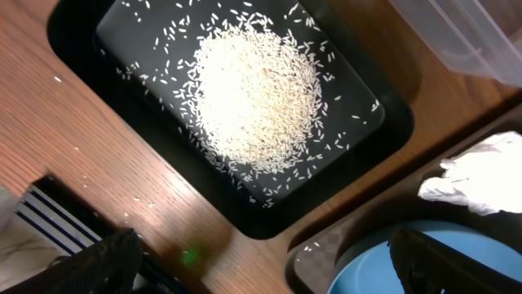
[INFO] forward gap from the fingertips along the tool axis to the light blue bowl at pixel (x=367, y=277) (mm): 140
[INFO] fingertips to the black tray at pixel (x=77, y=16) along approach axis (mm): 186
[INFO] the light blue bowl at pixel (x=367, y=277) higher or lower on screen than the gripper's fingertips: lower
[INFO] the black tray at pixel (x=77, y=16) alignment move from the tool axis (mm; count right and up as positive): [-163, +74]
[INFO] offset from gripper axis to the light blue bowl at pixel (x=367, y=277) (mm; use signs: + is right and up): [+124, -200]
